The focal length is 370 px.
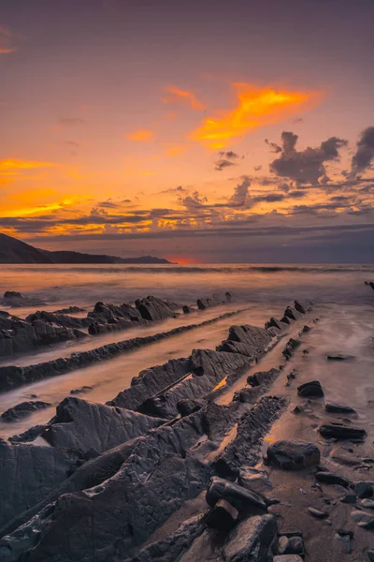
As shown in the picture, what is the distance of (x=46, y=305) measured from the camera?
21.2m

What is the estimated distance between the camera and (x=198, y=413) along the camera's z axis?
15.6 ft

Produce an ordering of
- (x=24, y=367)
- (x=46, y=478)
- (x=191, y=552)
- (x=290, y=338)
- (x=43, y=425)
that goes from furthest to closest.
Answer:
(x=290, y=338)
(x=24, y=367)
(x=43, y=425)
(x=46, y=478)
(x=191, y=552)

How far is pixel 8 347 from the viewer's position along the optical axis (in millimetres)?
9297

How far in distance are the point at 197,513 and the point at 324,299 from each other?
26.4 m

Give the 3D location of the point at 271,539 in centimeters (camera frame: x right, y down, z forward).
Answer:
(65, 198, 280)

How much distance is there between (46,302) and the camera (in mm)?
23672

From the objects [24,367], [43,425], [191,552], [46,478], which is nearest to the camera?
[191,552]

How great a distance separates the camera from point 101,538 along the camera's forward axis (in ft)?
9.00

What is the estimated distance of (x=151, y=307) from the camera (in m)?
15.0

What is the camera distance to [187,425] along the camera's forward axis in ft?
14.5

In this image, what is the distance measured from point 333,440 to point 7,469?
3.65 meters

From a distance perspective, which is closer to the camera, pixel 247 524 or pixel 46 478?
pixel 247 524

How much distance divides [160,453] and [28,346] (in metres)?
7.22

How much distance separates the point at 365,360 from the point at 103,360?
6199 mm

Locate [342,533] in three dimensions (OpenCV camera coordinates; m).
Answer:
(1.23, 1.99, 2.89)

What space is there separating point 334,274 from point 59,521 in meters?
75.9

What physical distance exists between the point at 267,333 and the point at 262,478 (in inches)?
302

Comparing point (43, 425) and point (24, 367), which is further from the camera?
point (24, 367)

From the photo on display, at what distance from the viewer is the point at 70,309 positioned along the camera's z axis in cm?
1802

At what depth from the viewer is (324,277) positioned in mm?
61125

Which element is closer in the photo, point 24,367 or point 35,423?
point 35,423

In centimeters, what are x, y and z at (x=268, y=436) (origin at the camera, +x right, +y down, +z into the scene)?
(104, 199, 468)
